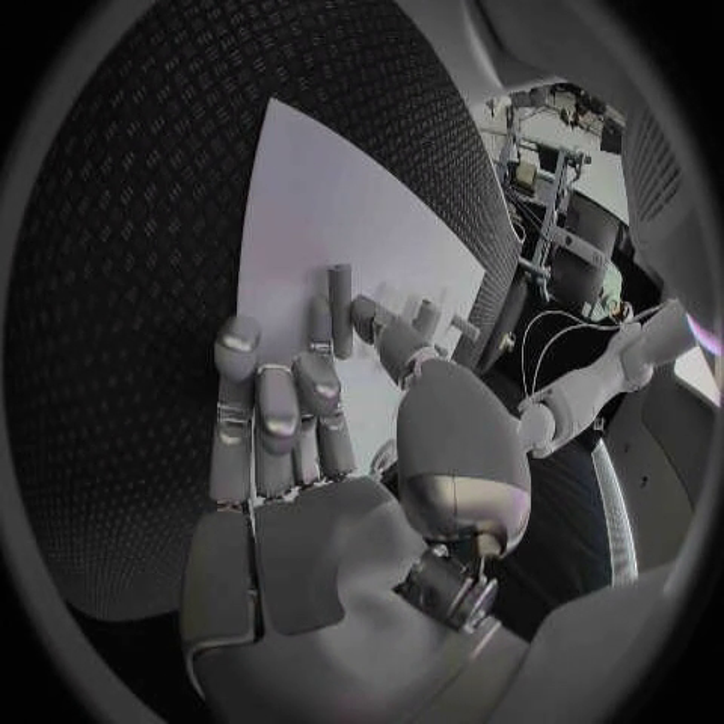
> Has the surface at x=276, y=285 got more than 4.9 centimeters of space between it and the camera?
yep
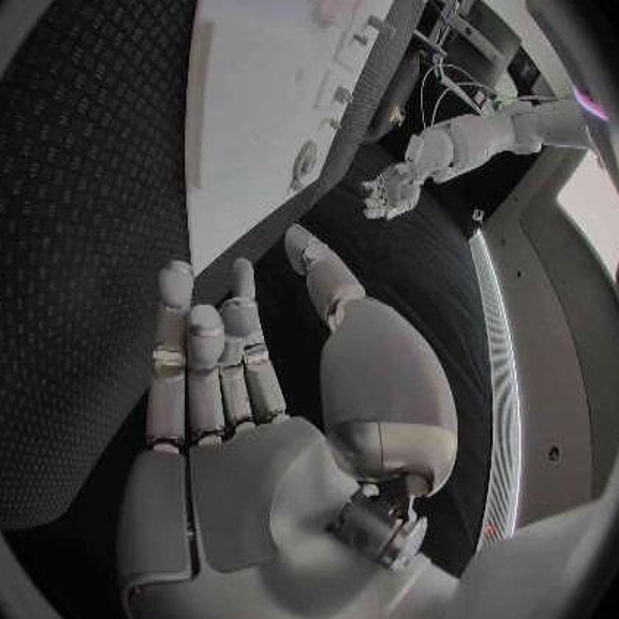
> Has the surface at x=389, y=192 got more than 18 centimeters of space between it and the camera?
yep
